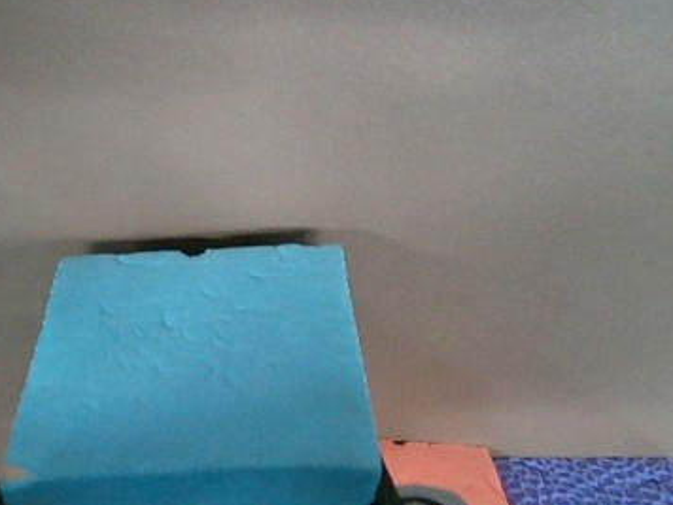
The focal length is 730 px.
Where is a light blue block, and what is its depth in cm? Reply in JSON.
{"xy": [197, 454], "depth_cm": 11.7}
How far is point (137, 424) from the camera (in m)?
0.122
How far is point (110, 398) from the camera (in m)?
0.127
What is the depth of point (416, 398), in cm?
20.3
